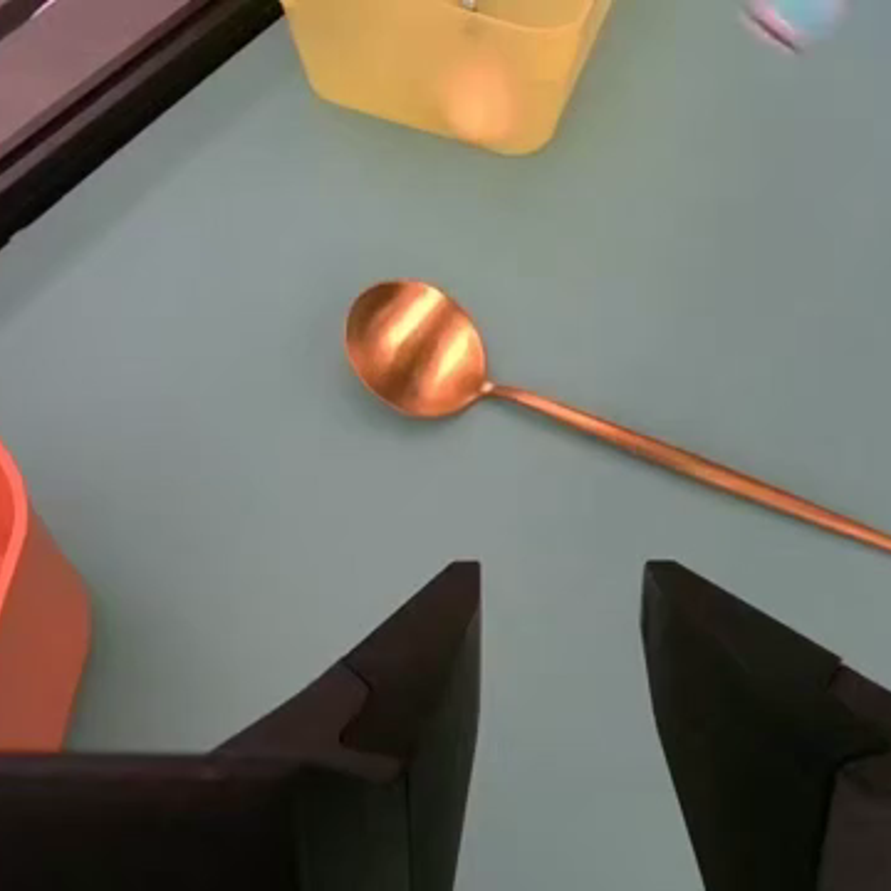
For the fingertips to be even with the copper spoon at [419, 350], the arm must advance 17 cm.
Horizontally, the copper spoon at [419, 350] is offset from the gripper to the left.
